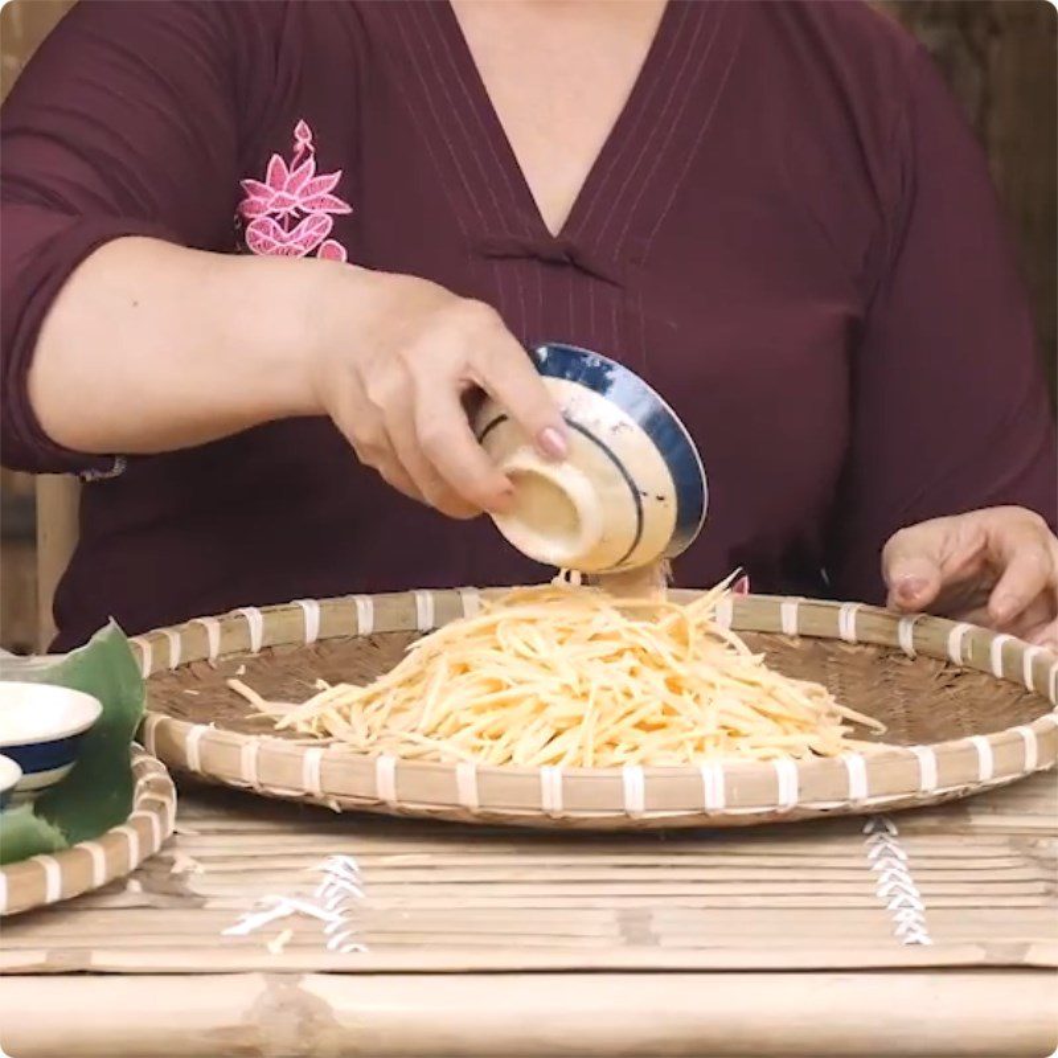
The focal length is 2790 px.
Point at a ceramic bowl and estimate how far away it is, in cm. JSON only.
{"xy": [601, 471], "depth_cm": 127.7}
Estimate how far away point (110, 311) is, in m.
1.371
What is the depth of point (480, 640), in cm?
136.3
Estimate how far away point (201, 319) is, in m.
1.350
